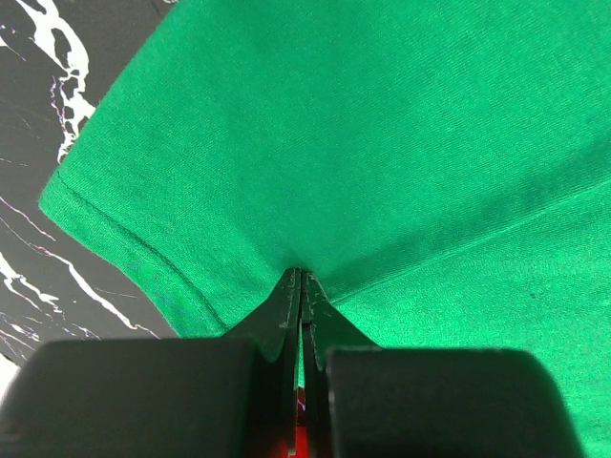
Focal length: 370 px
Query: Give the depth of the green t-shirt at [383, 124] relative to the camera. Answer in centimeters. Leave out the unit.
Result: 10.6
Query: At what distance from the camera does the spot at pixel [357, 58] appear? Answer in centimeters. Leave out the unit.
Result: 9.7
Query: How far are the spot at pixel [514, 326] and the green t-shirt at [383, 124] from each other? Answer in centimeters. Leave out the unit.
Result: 9.6
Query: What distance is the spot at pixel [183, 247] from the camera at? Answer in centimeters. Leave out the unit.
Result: 15.1
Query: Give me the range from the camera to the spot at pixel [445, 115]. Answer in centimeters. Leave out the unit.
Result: 10.2
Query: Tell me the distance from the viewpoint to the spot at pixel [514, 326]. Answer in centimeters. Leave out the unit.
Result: 14.2
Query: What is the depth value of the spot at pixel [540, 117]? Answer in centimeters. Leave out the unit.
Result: 9.7
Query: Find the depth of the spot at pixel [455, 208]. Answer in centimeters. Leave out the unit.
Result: 11.8
